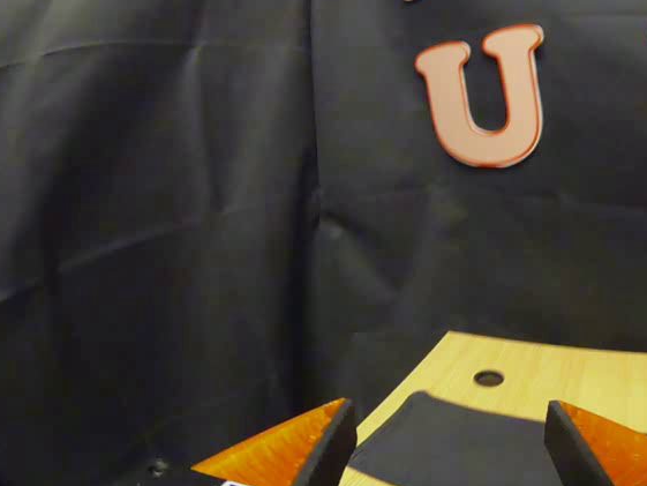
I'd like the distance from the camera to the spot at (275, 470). 8.8 cm
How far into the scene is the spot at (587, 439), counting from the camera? 7.7 cm
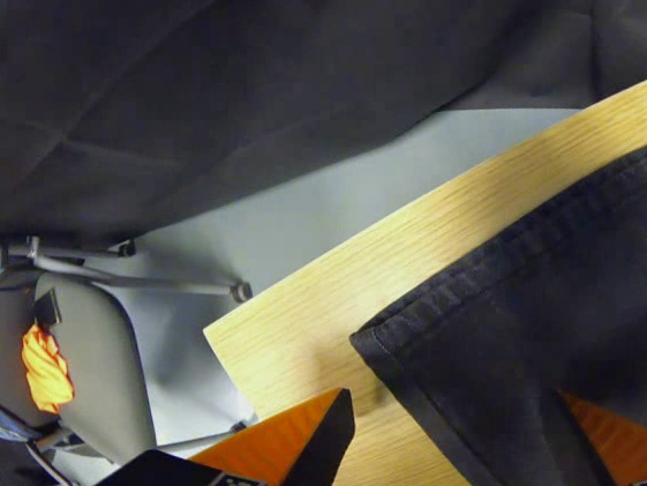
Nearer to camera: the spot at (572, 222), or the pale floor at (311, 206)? the spot at (572, 222)
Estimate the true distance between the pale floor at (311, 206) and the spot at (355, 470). 78.6 cm
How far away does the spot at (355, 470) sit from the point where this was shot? 16.7 cm
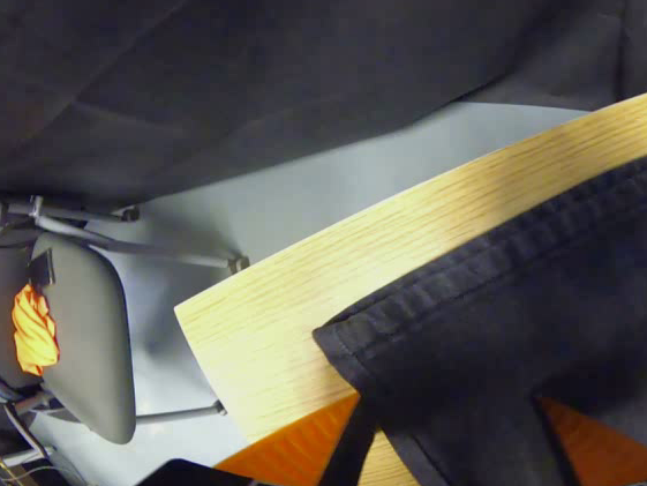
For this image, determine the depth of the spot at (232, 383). 17.6 cm
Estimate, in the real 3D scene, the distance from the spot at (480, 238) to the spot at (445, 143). 71.2 cm
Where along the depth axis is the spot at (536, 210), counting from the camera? 12.2 cm
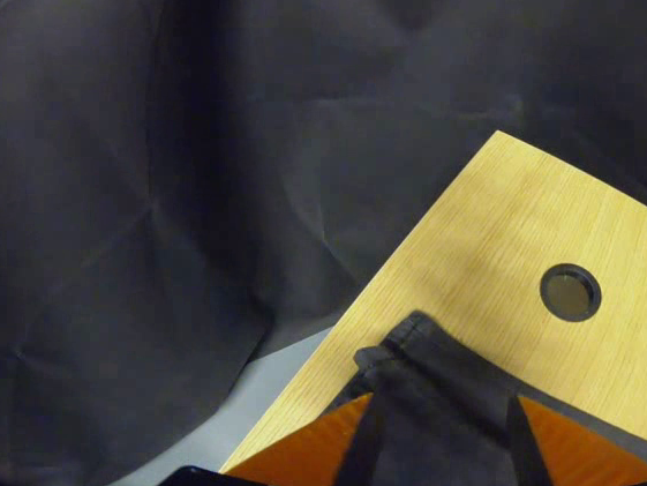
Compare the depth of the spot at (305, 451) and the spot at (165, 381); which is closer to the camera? the spot at (305, 451)
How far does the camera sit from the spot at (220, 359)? 74.2 cm
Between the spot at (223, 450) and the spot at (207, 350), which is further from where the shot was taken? the spot at (223, 450)
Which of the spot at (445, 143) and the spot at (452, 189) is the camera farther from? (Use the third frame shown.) the spot at (445, 143)
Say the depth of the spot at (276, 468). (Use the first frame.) 8.9 cm
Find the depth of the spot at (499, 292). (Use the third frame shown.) 12.6 cm
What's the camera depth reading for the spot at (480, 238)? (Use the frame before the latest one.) 13.1 cm
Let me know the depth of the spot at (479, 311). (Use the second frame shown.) 14.5 cm
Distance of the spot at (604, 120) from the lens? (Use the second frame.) 13.3 cm
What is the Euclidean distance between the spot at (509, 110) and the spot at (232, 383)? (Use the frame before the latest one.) 81.9 cm
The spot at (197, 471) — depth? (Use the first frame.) 8.0 cm
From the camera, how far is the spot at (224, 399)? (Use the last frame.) 88.6 cm
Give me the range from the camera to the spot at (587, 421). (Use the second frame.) 8.8 cm
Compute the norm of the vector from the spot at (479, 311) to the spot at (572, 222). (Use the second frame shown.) 6.2 cm
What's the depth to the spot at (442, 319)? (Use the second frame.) 15.0 cm
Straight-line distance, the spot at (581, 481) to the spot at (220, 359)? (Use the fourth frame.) 77.4 cm
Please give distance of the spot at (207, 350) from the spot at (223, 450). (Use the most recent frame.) 43.6 cm
